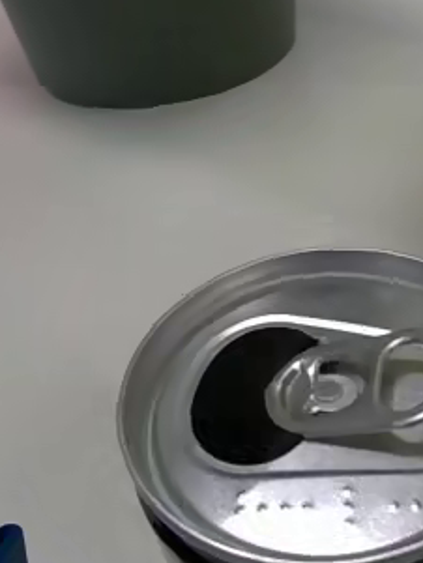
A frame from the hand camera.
<question>I want the one farther from the camera, point x=367, y=173 or point x=146, y=317.</question>
<answer>Point x=367, y=173.</answer>
<question>what is distance of point x=369, y=14 to the camera
I need it in inches.</question>
<answer>17.5 inches.</answer>
<question>Depth order question: does point x=103, y=264 come after point x=302, y=126 going away from the camera?</question>
<answer>Nope.</answer>
<question>What is the distance between the camera and point x=0, y=361 (inches)?</question>
<answer>9.9 inches.</answer>
<question>Can you tell how far point x=113, y=384 is from the camera (inches)?</question>
<answer>9.3 inches.</answer>
